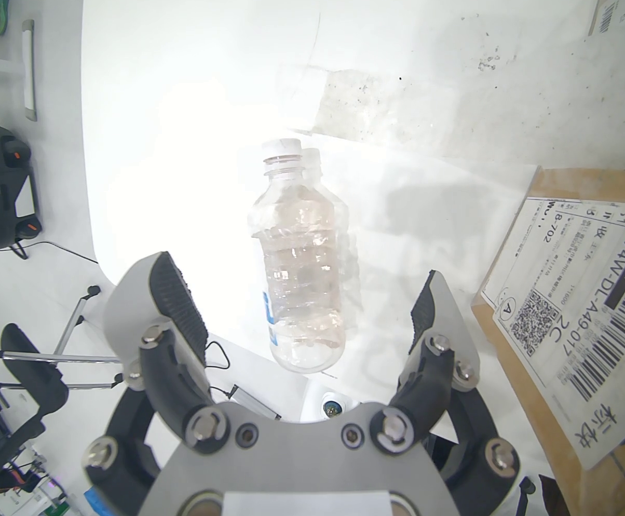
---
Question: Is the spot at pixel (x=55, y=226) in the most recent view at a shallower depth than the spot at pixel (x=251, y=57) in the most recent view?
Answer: nope

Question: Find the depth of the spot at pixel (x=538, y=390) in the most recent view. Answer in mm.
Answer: 103 mm

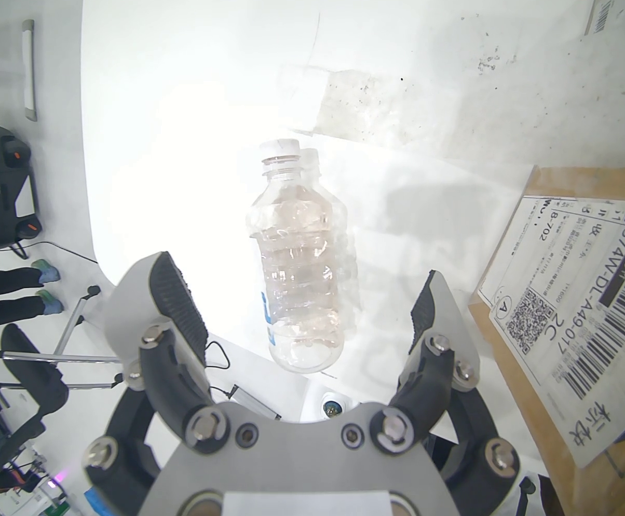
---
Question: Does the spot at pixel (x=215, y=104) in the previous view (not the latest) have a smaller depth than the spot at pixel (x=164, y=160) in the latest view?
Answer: yep

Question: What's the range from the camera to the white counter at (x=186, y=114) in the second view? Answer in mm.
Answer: 229 mm

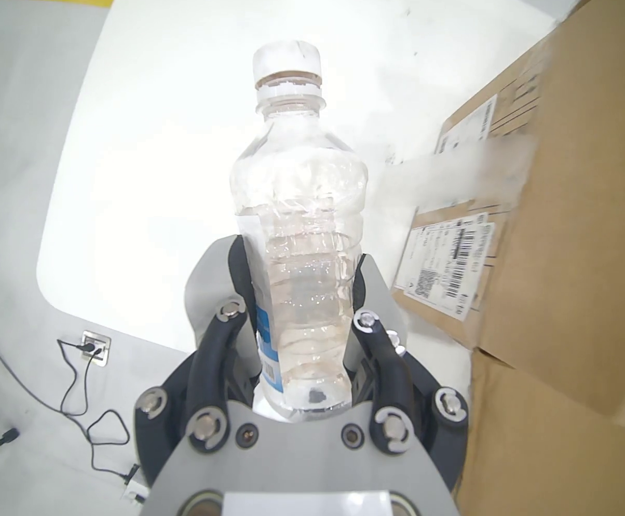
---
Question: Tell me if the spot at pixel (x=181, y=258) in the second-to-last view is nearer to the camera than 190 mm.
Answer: nope

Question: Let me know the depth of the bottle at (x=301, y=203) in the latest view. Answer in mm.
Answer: 101 mm

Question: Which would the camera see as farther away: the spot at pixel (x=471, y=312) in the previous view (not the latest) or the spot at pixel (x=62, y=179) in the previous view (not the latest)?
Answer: the spot at pixel (x=62, y=179) in the previous view (not the latest)

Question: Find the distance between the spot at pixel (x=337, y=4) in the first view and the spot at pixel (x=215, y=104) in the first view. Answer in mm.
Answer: 124 mm

